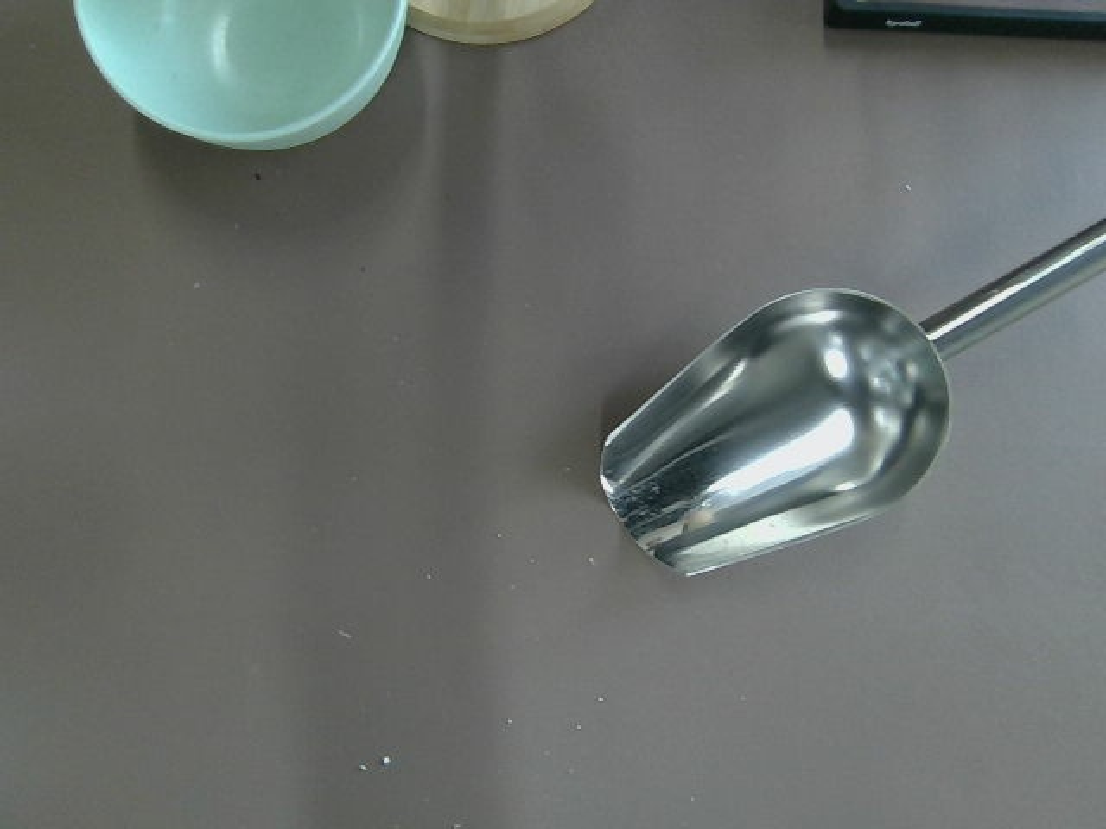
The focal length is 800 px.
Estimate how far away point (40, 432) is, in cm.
37.4
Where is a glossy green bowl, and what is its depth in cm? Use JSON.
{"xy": [232, 73], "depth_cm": 37.0}
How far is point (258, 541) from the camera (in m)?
0.371
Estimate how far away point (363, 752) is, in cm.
36.9
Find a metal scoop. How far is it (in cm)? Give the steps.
Position in the image: (807, 418)
Endpoints: (833, 291), (901, 496)
Apparent span = √((901 - 833)² + (496 - 291)²) = 216 px
Physical span ≈ 9.0 cm
Depth = focal length · physical span / apparent span = 800 · 9.0 / 216 = 33.3 cm
